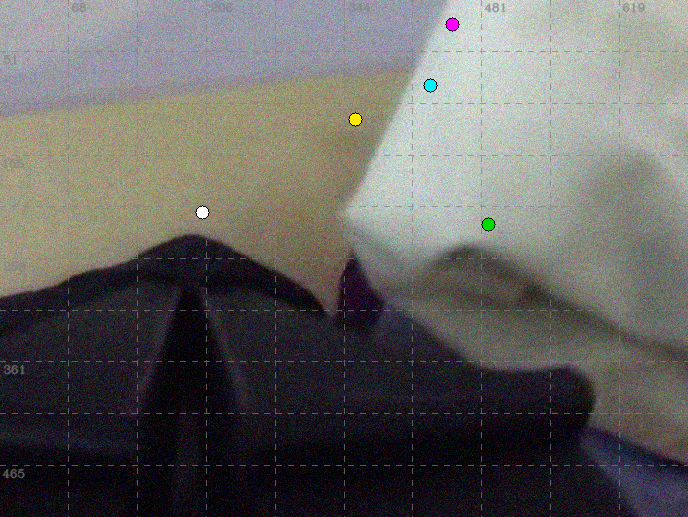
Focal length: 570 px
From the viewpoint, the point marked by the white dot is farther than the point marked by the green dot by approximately 182 millimetres.
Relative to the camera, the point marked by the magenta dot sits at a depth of 89 millimetres.
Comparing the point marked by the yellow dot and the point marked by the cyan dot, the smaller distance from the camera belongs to the point marked by the cyan dot.
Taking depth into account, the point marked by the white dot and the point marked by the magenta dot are 189 millimetres apart.
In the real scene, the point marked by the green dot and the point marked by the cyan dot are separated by 24 millimetres, point to point.
